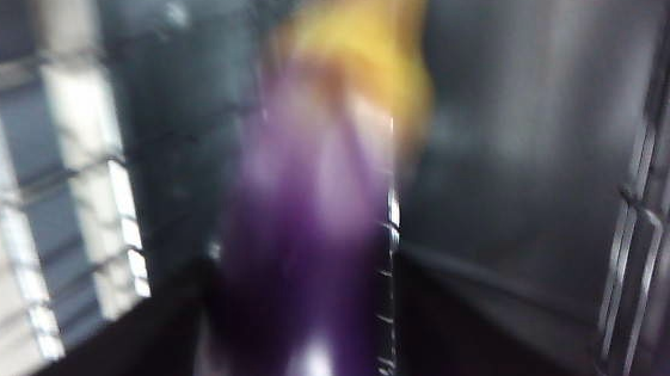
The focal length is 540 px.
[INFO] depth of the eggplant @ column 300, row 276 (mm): 102
